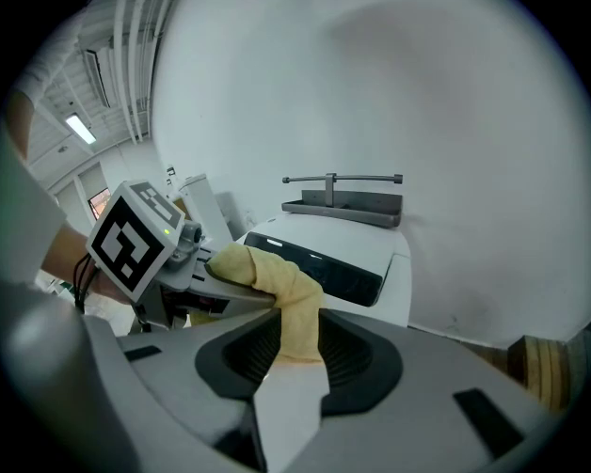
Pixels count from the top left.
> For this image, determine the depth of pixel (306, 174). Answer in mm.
Approx. 408 millimeters
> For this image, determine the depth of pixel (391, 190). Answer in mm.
Approx. 282 millimeters
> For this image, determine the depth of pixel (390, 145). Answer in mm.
Approx. 237 millimeters
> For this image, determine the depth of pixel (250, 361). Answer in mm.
Approx. 67 millimeters
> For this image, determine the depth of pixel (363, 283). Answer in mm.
Approx. 163 millimeters
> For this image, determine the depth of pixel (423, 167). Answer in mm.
Approx. 214 millimeters
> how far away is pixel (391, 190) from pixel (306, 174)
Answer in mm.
Approx. 239 millimeters
